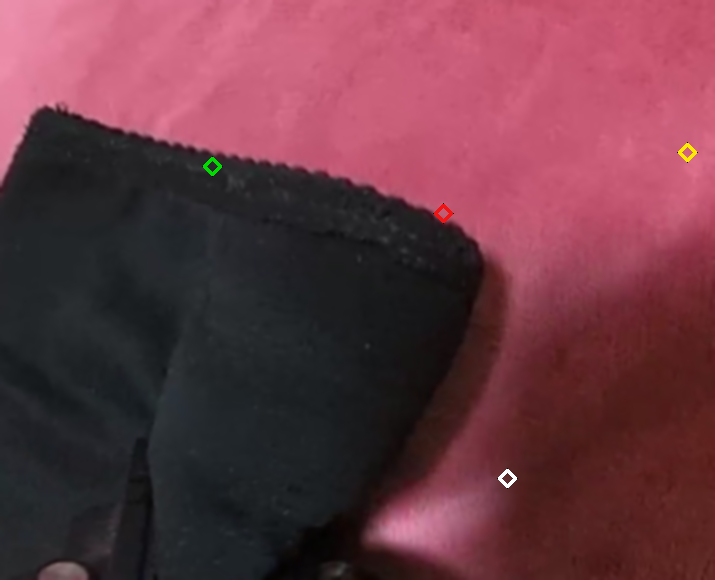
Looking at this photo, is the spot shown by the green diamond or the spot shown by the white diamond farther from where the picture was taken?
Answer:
the spot shown by the green diamond
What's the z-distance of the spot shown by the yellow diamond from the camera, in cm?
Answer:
9.0 cm
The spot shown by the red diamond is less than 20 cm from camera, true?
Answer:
yes
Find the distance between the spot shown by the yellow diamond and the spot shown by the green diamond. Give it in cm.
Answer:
9.3 cm
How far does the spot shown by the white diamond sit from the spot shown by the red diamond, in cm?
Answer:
4.5 cm
